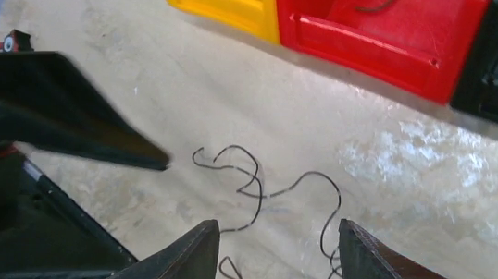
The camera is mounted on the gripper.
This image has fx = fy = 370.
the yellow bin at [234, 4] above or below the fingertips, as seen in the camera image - above
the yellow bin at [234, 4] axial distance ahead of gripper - 18.1 cm
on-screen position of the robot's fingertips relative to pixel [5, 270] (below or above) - above
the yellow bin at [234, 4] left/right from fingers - left by 3.1 cm
